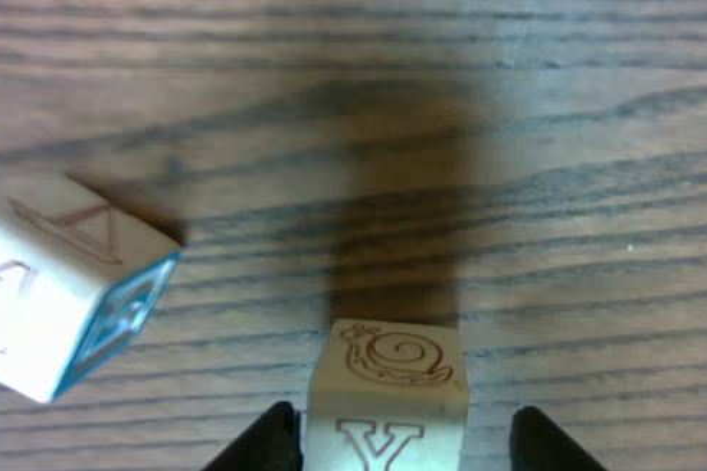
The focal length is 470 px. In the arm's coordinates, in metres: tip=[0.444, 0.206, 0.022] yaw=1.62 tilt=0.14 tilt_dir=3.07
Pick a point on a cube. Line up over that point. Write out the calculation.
Cube: pixel (388, 382)
Spot straight below the gripper: (416, 429)
Gap right in the picture ≈ -0.005 m
Gap up in the picture ≈ 0.012 m
Picture right, in the arm's axes = (cos(yaw), sin(yaw)) = (cos(1.62), sin(1.62)) = (-0.049, 0.999)
Picture up, in the arm's axes = (-sin(yaw), cos(yaw)) = (-0.999, -0.049)
Move = gap right · picture right + gap up · picture up = -0.005 · (-0.049, 0.999) + 0.012 · (-0.999, -0.049) = (-0.012, -0.006) m
Target = tip + move = (0.444, 0.206) + (-0.012, -0.006) = (0.432, 0.200) m
Distance to move = √((-0.012)² + (-0.006)²) = 0.013 m
Lined up before moving (within 0.02 m)? 0.013 < 0.02, so yes
